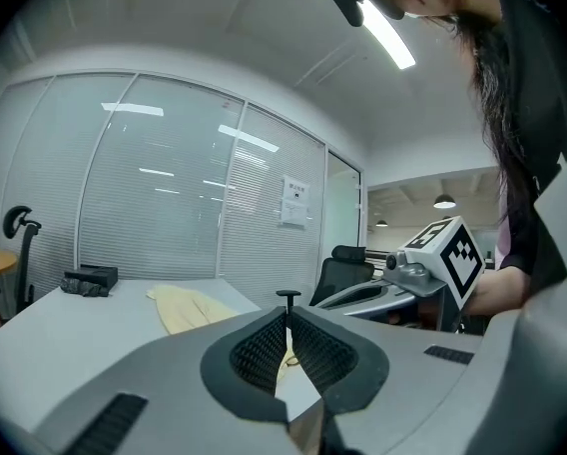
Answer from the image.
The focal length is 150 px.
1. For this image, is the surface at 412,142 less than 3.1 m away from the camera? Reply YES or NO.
YES
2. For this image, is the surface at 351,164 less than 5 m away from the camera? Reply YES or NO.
YES
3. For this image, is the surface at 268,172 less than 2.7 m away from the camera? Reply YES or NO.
YES
